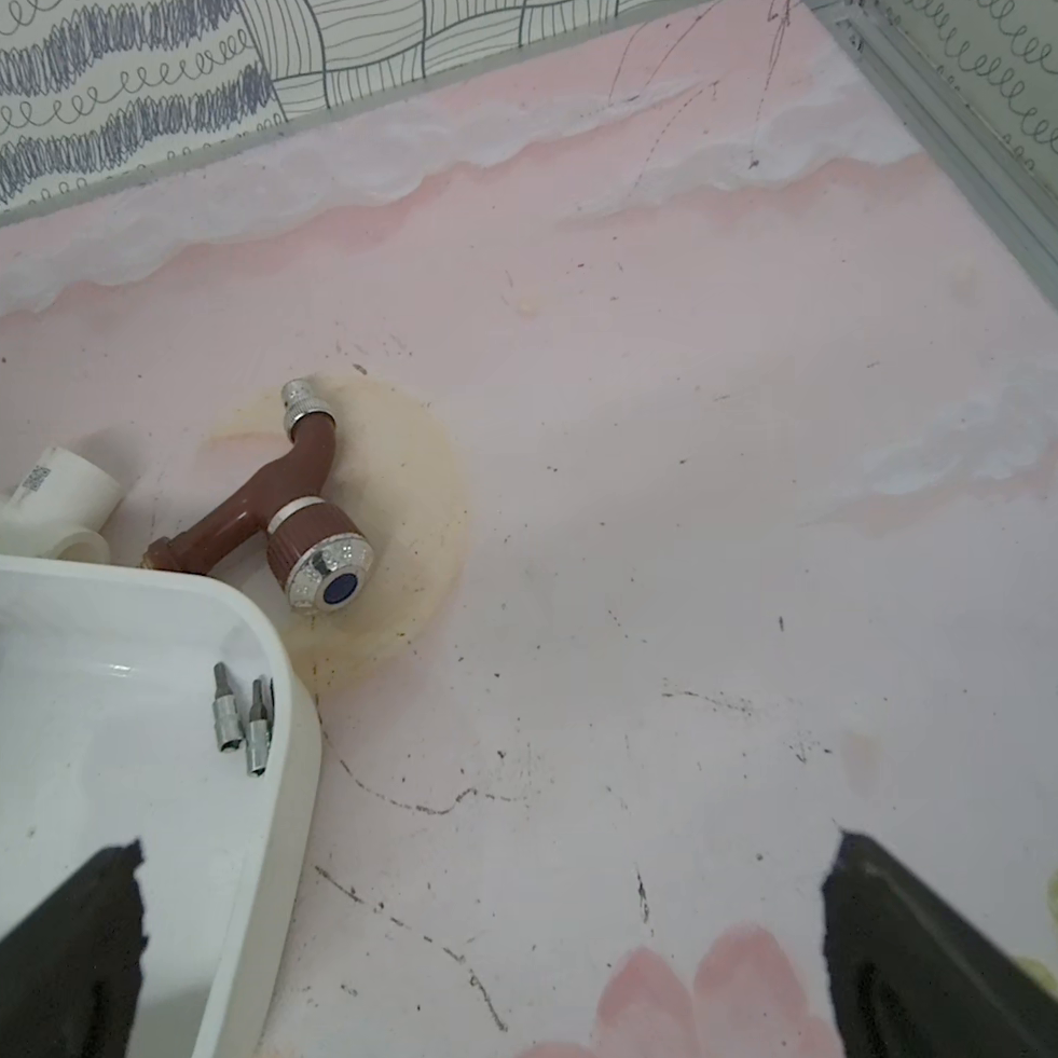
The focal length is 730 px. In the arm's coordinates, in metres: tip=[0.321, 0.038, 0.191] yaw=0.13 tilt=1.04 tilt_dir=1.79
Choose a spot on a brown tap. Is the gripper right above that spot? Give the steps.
Brown tap: pixel (301, 517)
Spot straight below the gripper: (562, 931)
Gap right in the picture ≈ -0.095 m
Gap up in the picture ≈ 0.132 m
Picture right, in the arm's axes = (cos(yaw), sin(yaw)) = (cos(0.13), sin(0.13)) = (0.992, 0.130)
Picture up, in the arm's axes = (-sin(yaw), cos(yaw)) = (-0.130, 0.992)
Move = gap right · picture right + gap up · picture up = -0.095 · (0.992, 0.130) + 0.132 · (-0.130, 0.992) = (-0.111, 0.119) m
New position = tip + move = (0.321, 0.038) + (-0.111, 0.119) = (0.210, 0.157) m
Distance to move = √((-0.111)² + 0.119²) = 0.163 m
Lined up (within 0.02 m)? 0.163 ≥ 0.02, so no
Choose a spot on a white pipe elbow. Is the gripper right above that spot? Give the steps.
White pipe elbow: pixel (44, 507)
Spot straight below the gripper: (562, 931)
Gap right in the picture ≈ -0.212 m
Gap up in the picture ≈ 0.146 m
Picture right, in the arm's axes = (cos(yaw), sin(yaw)) = (cos(0.13), sin(0.13)) = (0.992, 0.130)
Picture up, in the arm's axes = (-sin(yaw), cos(yaw)) = (-0.130, 0.992)
Move = gap right · picture right + gap up · picture up = -0.212 · (0.992, 0.130) + 0.146 · (-0.130, 0.992) = (-0.229, 0.117) m
New position = tip + move = (0.321, 0.038) + (-0.229, 0.117) = (0.092, 0.155) m
Distance to move = √((-0.229)² + 0.117²) = 0.257 m
Lined up (within 0.02 m)? 0.257 ≥ 0.02, so no
